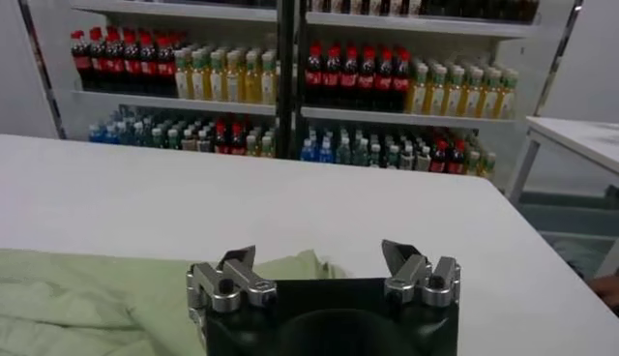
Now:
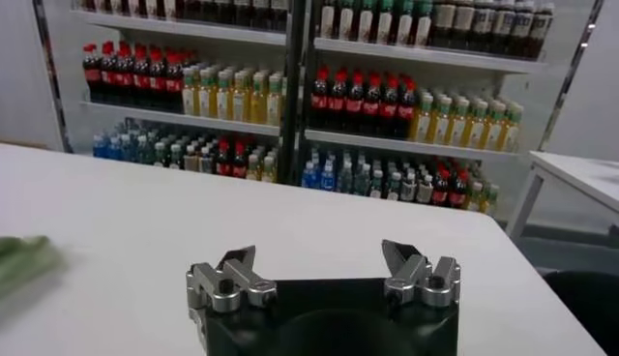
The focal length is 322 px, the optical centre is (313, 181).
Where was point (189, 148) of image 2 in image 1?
[186, 132]
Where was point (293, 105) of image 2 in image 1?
[288, 84]
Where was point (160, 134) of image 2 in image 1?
[155, 120]
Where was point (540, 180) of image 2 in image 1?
[536, 145]
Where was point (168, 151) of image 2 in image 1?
[165, 136]
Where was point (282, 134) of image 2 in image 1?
[279, 115]
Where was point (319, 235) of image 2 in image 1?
[322, 205]
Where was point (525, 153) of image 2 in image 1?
[521, 119]
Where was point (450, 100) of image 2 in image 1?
[445, 69]
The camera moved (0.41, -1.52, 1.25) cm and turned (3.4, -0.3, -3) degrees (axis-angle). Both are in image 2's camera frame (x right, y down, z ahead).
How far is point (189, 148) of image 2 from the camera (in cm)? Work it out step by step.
Same point in image 1: (186, 132)
Lens distortion: small
Without the rotation = (186, 132) rotated by (-3.4, 0.3, 3) degrees = (191, 145)
Parallax in y = 145 − 148 = -3 px, too small to triangulate
Estimated depth ≈ 142.4 cm
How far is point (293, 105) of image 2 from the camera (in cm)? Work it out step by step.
Same point in image 1: (288, 84)
Lens distortion: small
Without the rotation = (288, 84) rotated by (-3.4, 0.3, 3) degrees = (295, 103)
Parallax in x = 295 − 293 = 2 px, too small to triangulate
Estimated depth ≈ 122.9 cm
